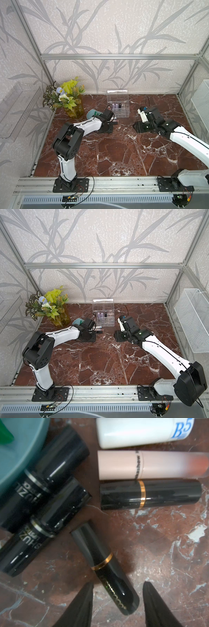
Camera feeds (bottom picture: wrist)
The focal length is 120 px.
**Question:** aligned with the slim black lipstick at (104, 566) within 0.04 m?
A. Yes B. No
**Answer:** A

